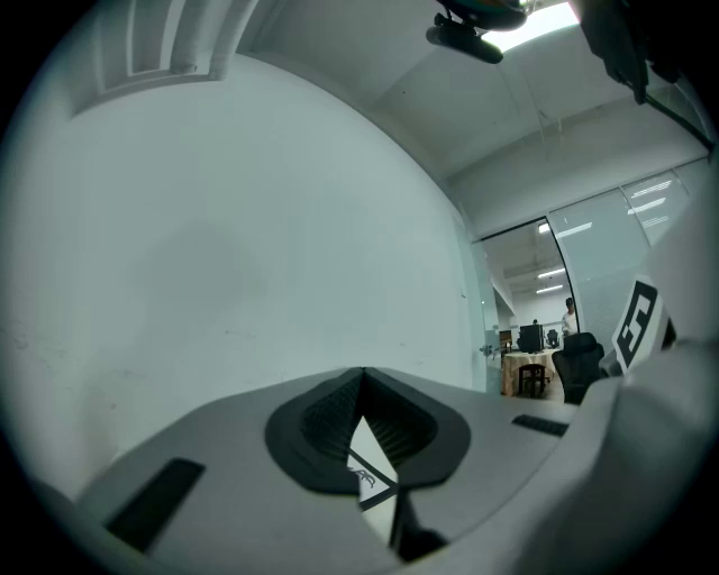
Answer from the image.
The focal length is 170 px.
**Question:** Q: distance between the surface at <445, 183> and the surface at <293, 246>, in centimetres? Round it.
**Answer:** 267

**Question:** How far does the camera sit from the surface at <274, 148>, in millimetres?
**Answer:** 427

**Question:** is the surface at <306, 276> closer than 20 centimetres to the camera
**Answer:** Nope

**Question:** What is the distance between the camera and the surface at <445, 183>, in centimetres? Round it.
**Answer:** 215

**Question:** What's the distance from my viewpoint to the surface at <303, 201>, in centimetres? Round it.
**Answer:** 47

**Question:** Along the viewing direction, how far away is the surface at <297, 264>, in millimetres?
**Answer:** 416

